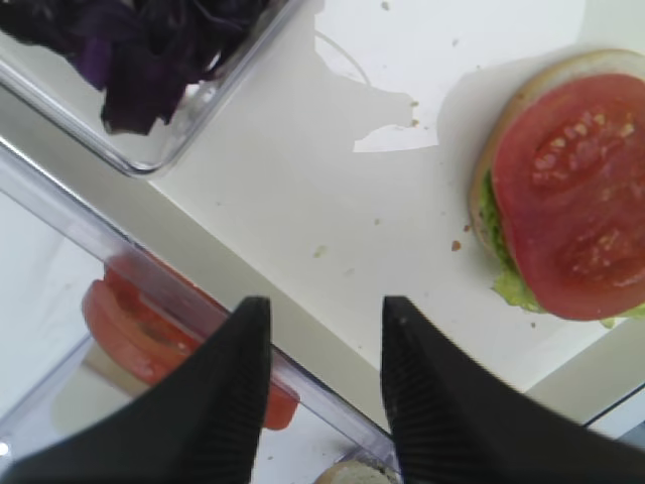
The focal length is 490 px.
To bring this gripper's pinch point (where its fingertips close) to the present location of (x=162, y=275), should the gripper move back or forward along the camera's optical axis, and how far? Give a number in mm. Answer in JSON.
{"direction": "forward", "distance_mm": 52}

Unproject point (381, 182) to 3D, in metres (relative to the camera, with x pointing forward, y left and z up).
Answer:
(0.189, -0.022, 0.014)

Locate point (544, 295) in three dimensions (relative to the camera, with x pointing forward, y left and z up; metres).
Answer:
(0.171, -0.076, -0.027)

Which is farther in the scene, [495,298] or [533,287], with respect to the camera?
[495,298]

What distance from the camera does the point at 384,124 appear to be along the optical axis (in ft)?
0.589

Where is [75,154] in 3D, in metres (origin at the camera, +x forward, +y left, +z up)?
(0.171, 0.085, 0.022)

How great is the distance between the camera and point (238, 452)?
0.083m

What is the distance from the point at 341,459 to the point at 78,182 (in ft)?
0.599

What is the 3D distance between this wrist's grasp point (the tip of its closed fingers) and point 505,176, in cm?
7.8

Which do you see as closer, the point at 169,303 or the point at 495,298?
the point at 169,303

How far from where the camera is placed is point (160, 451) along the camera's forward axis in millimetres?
58

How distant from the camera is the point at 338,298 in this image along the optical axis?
0.688 ft

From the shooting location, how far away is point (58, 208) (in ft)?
0.609

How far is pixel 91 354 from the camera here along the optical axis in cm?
16.9

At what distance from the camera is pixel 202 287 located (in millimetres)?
177

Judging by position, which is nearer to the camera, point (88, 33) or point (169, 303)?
point (88, 33)

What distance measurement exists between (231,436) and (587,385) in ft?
0.670

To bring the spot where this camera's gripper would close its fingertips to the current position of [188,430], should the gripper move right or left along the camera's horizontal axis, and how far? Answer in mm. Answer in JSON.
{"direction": "left", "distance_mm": 18}

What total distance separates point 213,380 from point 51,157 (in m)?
0.118

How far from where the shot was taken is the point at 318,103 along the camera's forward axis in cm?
17.5

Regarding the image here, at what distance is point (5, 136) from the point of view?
0.155 m

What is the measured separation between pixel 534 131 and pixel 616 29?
0.055m

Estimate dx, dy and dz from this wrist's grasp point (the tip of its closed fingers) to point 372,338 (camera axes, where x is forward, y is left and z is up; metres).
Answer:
(0.098, -0.021, -0.025)

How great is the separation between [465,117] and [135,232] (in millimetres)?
129

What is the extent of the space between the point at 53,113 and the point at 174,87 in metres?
0.049

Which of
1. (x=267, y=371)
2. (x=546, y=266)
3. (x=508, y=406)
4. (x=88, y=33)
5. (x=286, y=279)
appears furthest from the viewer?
(x=286, y=279)

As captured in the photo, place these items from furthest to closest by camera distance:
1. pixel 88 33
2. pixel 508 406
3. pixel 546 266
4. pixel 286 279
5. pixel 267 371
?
pixel 286 279
pixel 546 266
pixel 88 33
pixel 267 371
pixel 508 406
